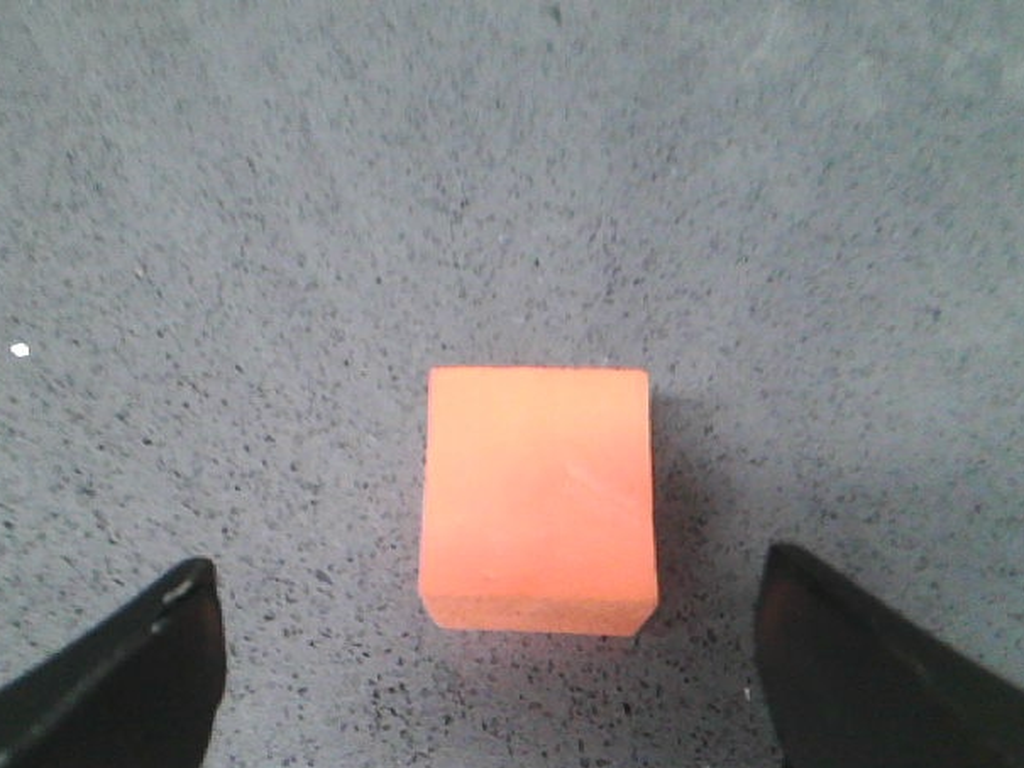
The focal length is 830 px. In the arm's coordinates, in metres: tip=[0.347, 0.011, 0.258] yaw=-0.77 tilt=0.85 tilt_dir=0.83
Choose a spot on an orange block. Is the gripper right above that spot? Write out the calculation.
Orange block: pixel (539, 491)
Where the gripper would land: (528, 728)
Offset right in the image ≈ 0.006 m
Offset up in the image ≈ 0.049 m
Image right, in the arm's axes = (cos(yaw), sin(yaw)) = (cos(-0.77), sin(-0.77)) = (0.718, -0.696)
Image up, in the arm's axes = (-sin(yaw), cos(yaw)) = (0.696, 0.718)
Move = offset right · image right + offset up · image up = 0.006 · (0.718, -0.696) + 0.049 · (0.696, 0.718) = (0.038, 0.031) m
New position = tip + move = (0.347, 0.011) + (0.038, 0.031) = (0.385, 0.042) m
Length of the move = √(0.038² + 0.031²) = 0.049 m
Lined up (within 0.02 m)? 0.049 ≥ 0.02, so no
